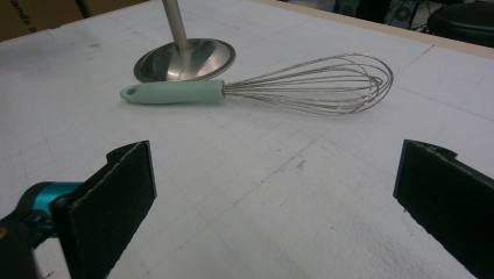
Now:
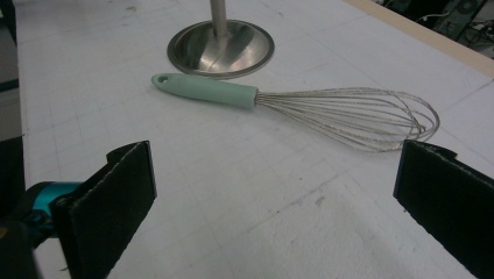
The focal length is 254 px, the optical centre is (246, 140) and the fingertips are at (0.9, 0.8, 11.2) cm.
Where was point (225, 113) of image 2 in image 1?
[197, 110]
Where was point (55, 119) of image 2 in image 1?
[23, 145]
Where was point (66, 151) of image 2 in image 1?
[37, 171]
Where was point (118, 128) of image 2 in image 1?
[90, 142]
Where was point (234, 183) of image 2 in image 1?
[215, 165]
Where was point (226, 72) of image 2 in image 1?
[193, 78]
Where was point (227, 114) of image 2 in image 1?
[199, 111]
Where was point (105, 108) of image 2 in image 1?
[75, 128]
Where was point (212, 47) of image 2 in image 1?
[177, 59]
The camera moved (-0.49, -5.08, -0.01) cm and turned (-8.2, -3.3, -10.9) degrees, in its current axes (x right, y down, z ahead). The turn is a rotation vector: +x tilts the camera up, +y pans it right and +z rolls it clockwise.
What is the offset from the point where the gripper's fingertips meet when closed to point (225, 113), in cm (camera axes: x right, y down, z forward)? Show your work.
Match in image 1: (197, 110)
Lens distortion: small
Corrected for the turn = (197, 110) rotated by (8.2, 3.3, 10.9) degrees = (221, 65)
Disparity in y = 65 - 113 = -48 px
Pixels from centre = 65 - 140 = -75 px
Depth = (focal length × move down - pixels from centre × move ahead) / disparity = (254 × (-5.08) - (-75) × (-0.01)) / (-48) = (-1290.32 - 0.75) / (-48) = -1291.07 / (-48) = 26.9 cm
Right of the camera = (x - centre x) × depth / focal length = (225 - 246) × 26.9 / 254 = -2.2 cm
Down from the camera = (y - centre y) × depth / focal length = (113 - 140) × 26.9 / 254 = -2.9 cm
Offset = (right, down, depth) - fingertips = (-2.2, -2.9, 26.9) - (0.9, 0.8, 11.2) = (-3.1, -3.7, 15.7) cm
Is that point where the fingertips would close? no
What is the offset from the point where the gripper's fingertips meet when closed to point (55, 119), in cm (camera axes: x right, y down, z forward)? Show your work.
Match in image 1: (23, 145)
Lens distortion: small
Corrected for the turn = (23, 145) rotated by (8.2, 3.3, 10.9) degrees = (50, 69)
Disparity in y = 69 - 119 = -50 px
Pixels from centre = 69 - 140 = -71 px
Depth = (focal length × move down - pixels from centre × move ahead) / disparity = (254 × (-5.08) - (-71) × (-0.01)) / (-50) = (-1290.32 - 0.71) / (-50) = -1291.03 / (-50) = 25.8 cm
Right of the camera ≈ -19.6 cm
Down from the camera ≈ -2.2 cm
Offset = (right, down, depth) - fingertips = (-19.6, -2.2, 25.8) - (0.9, 0.8, 11.2) = (-20.5, -3.0, 14.6) cm
Is that point where the fingertips would close? no
